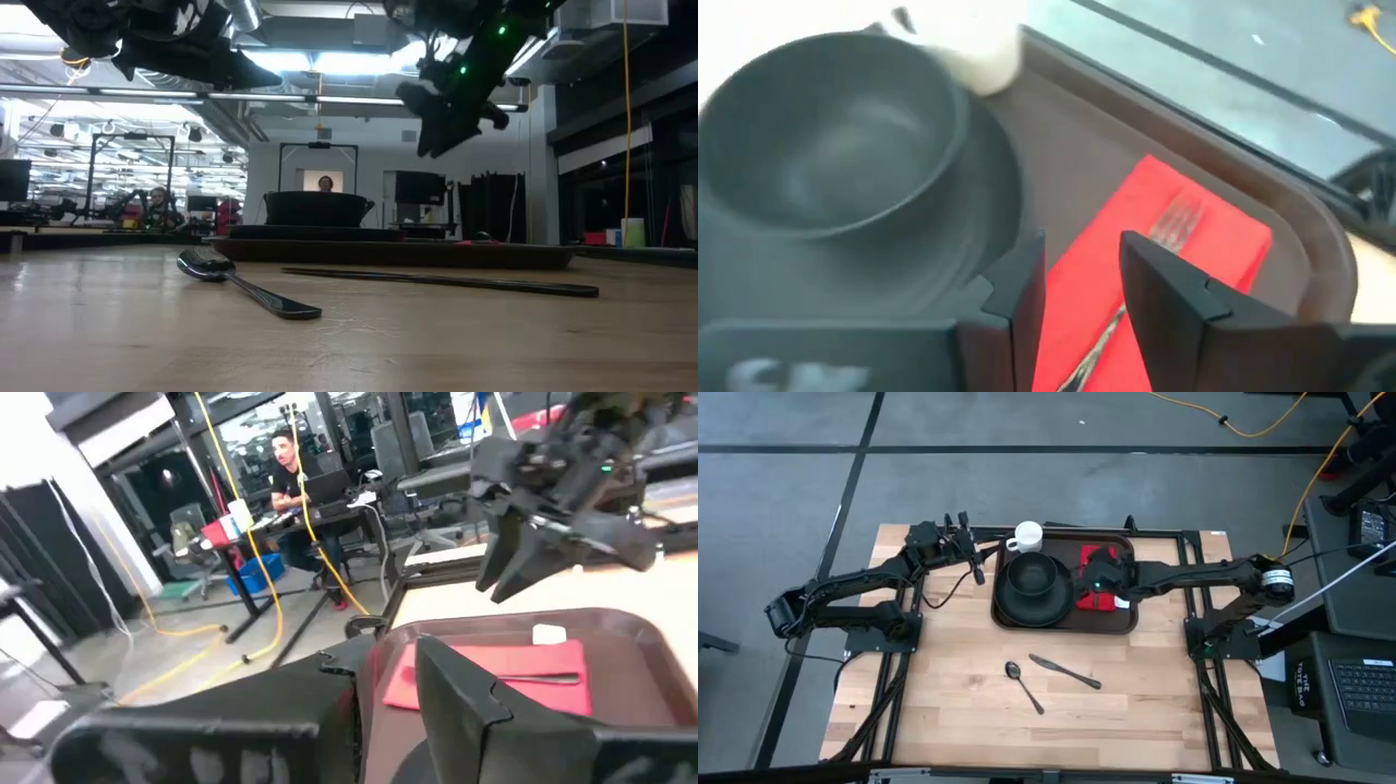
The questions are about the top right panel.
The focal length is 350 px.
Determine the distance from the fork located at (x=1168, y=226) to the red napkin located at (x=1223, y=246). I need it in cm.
~4.3 centimeters
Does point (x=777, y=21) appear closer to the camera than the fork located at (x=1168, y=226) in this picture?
No
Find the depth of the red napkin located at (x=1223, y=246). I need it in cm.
~26.2 centimeters
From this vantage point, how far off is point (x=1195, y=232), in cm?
~26.7 centimeters
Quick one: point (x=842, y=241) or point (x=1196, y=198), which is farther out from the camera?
Point (x=1196, y=198)
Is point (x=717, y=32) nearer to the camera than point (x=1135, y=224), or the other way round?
Point (x=1135, y=224)
